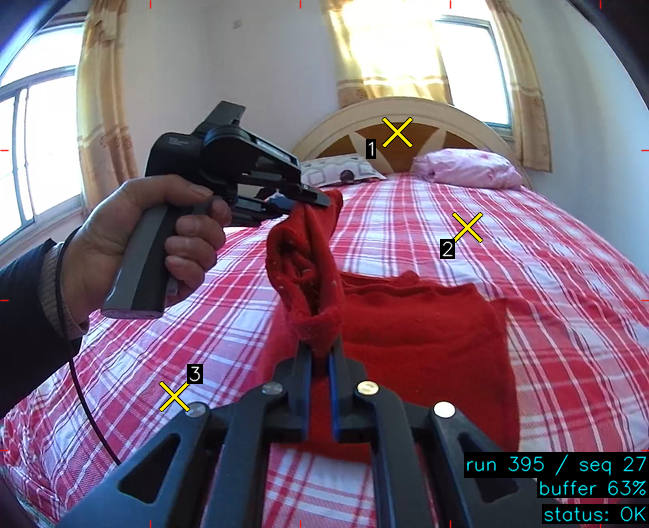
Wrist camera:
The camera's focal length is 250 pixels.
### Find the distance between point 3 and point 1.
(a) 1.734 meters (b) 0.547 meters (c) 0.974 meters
(a) 1.734 meters

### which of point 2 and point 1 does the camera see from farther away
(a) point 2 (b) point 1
(b) point 1

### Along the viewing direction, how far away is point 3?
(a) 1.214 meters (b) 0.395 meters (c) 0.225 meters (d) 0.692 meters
(c) 0.225 meters

